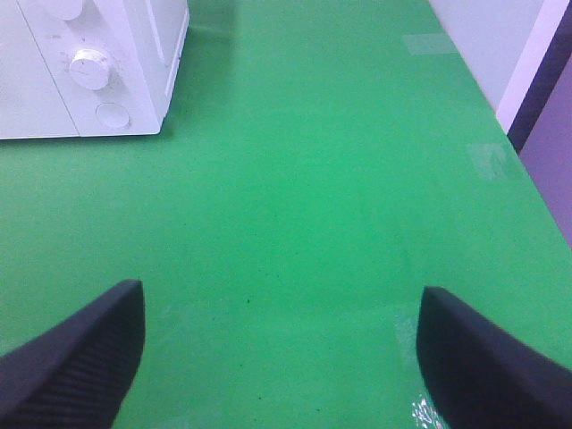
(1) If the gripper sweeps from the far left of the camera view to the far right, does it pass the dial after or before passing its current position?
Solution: before
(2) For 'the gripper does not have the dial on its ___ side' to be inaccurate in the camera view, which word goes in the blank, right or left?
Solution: left
